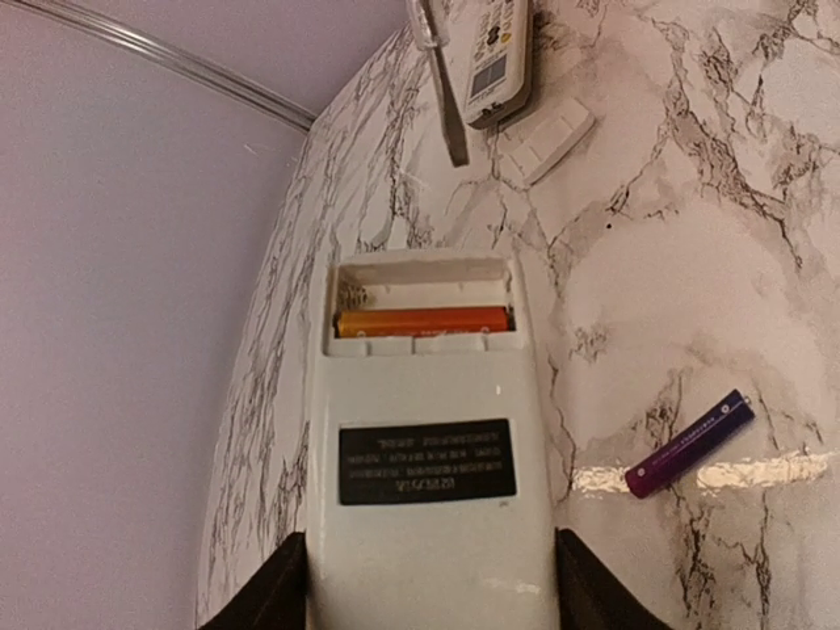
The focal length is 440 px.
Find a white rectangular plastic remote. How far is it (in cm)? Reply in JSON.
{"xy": [429, 528], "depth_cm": 8.3}
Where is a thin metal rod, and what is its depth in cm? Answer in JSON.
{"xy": [92, 22], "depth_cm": 52.6}
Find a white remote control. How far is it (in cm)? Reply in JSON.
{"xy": [500, 68], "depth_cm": 23.1}
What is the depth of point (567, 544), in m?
0.082
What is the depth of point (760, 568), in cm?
8.3
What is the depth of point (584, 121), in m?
0.186
